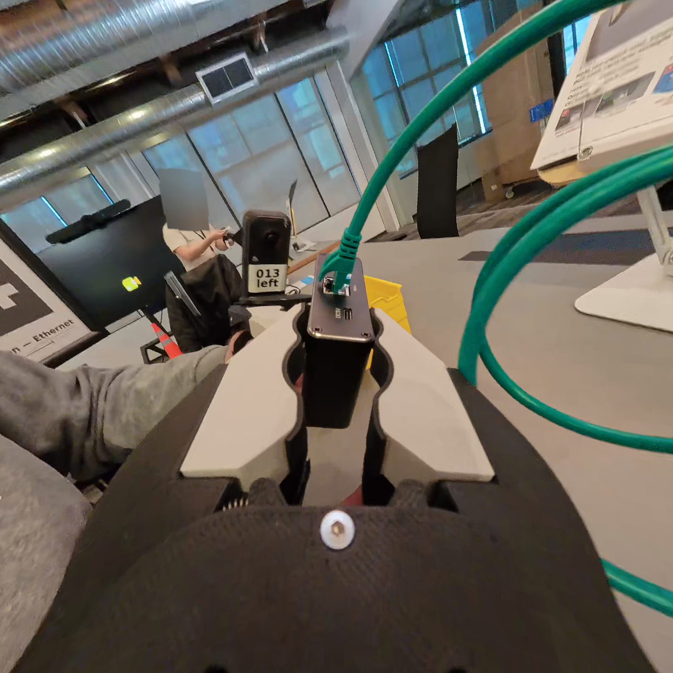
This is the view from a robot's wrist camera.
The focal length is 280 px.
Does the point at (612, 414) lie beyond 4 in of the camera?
yes
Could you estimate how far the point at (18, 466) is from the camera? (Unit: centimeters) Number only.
24.2
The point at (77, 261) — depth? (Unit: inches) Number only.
125.4
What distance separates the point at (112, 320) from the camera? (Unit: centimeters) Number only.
345.5
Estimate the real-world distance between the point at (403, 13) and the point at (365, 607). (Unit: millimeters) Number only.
6154
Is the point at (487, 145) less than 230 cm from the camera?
no
